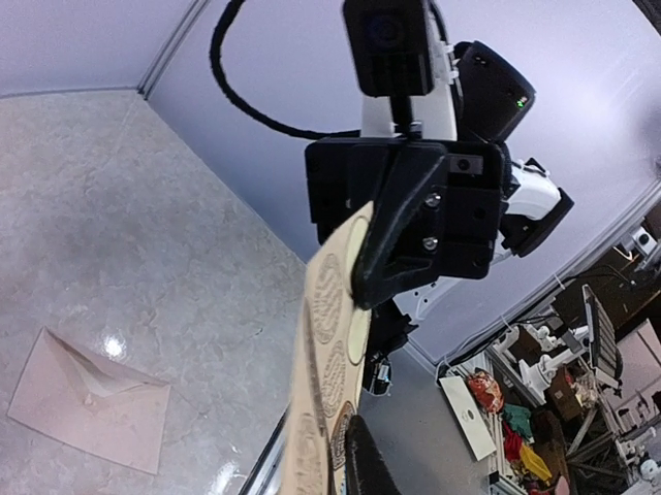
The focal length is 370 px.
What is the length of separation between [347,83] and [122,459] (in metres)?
0.72

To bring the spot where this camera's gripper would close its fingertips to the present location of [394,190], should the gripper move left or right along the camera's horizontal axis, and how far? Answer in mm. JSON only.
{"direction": "right", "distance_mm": 22}

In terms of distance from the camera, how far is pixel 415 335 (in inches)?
32.83

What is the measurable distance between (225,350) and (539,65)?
74.2cm

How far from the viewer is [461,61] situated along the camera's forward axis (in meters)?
0.21

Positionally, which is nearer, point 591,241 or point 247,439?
point 247,439

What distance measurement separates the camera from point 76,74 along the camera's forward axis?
0.56 m

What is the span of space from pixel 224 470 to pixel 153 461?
84 millimetres

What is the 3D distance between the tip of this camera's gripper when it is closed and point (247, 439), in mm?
367

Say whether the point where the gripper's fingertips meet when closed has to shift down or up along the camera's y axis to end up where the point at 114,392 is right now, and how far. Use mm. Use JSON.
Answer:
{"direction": "down", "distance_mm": 102}

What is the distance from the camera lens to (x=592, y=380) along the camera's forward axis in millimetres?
2808

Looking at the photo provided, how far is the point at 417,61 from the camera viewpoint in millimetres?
136

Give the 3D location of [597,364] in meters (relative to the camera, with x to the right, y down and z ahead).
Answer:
(0.509, 0.223, 0.546)

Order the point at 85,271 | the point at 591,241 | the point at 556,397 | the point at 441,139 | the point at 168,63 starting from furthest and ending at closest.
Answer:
the point at 556,397 > the point at 168,63 > the point at 591,241 > the point at 85,271 > the point at 441,139

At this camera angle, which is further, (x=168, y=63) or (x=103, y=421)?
(x=168, y=63)

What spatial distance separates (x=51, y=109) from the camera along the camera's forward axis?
488 millimetres

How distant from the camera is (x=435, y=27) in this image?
13.9 cm

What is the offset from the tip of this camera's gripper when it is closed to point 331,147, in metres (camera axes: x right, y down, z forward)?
(-0.002, -0.099, 0.078)

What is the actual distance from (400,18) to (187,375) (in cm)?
42.2

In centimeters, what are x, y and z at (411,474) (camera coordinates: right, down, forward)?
(13.5, 38.5, 52.8)

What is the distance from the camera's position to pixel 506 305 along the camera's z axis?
74.8cm

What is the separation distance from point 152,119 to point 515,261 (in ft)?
2.79

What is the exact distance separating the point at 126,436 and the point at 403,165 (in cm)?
35.9

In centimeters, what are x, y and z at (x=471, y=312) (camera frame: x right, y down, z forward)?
(31.6, 14.7, 77.7)

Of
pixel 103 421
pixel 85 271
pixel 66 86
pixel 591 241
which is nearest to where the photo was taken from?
pixel 103 421

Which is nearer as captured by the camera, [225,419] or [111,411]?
[111,411]

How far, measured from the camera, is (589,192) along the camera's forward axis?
617mm
